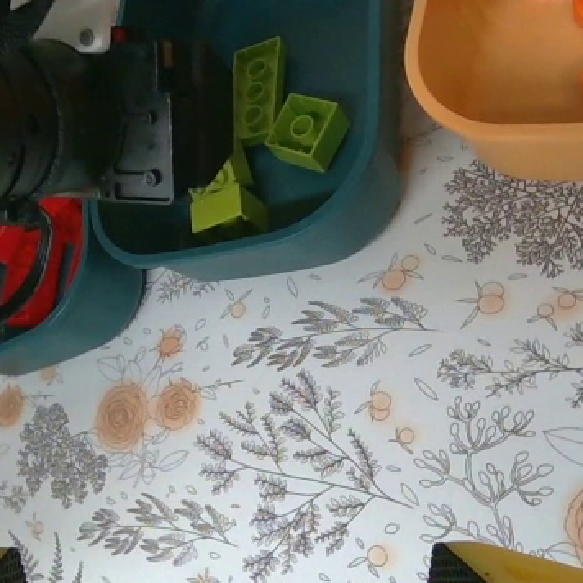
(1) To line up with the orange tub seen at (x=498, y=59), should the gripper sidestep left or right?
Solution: right
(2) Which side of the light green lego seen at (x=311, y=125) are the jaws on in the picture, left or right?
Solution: left
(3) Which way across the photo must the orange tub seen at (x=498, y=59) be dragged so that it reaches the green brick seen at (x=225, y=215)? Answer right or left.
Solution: left
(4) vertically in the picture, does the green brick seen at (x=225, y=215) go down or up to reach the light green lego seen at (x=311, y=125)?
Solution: up
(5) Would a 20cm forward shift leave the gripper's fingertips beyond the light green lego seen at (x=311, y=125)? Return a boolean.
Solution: false
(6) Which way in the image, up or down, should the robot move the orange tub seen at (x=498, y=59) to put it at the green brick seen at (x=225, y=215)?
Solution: down
